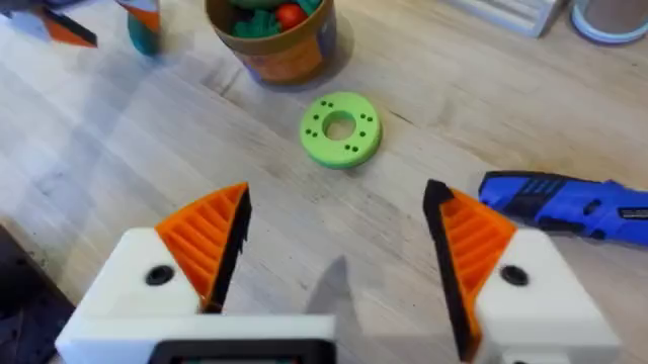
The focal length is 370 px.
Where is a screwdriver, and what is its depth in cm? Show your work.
Location: (567, 206)
Endpoints: (561, 232), (569, 177)
Apparent span = √((569 − 561)² + (232 − 177)²) = 56 px
True span ≈ 4.9 cm
Distance from the camera = focal length × true span ÷ apparent span = 370 × 4.9 ÷ 56 = 32.4 cm
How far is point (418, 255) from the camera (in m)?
0.361
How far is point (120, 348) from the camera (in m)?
0.123
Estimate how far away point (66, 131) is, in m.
0.495
